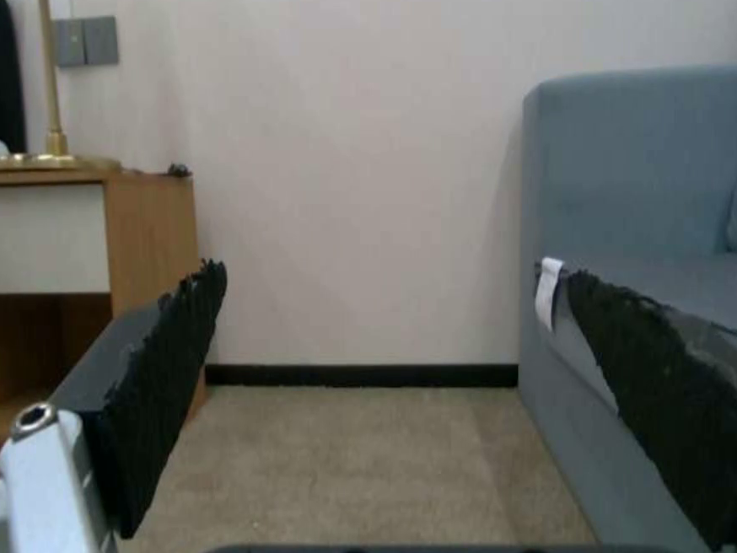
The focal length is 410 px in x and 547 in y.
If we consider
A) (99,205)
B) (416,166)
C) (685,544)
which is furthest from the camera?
(416,166)

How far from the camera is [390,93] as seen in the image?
3.476 feet

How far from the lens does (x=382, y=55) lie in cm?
105.2

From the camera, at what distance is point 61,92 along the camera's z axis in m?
1.11

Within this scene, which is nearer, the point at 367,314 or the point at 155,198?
the point at 155,198

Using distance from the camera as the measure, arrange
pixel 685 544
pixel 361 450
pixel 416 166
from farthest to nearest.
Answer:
pixel 416 166 → pixel 361 450 → pixel 685 544

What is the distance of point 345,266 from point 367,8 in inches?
19.73

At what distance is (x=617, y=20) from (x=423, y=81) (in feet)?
1.56

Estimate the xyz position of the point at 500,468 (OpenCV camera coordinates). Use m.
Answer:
(0.257, 0.282, 0.804)

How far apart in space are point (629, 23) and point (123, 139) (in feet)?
4.34

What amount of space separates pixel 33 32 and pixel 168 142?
422 millimetres

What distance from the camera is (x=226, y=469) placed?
31.71 inches

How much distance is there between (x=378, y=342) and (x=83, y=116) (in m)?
0.94

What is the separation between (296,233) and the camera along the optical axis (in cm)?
110.5

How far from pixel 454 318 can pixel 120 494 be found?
1.07m

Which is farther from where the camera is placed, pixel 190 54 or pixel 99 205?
pixel 190 54

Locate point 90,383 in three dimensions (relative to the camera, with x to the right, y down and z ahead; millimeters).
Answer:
(-48, 14, 69)

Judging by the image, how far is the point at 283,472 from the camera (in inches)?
31.43

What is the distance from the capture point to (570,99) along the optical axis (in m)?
0.90

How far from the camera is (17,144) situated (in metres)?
1.09

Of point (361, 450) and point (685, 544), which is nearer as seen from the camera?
point (685, 544)

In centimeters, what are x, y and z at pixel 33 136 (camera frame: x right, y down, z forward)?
(-92.9, -29.0, 111.2)

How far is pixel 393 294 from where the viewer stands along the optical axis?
1106mm
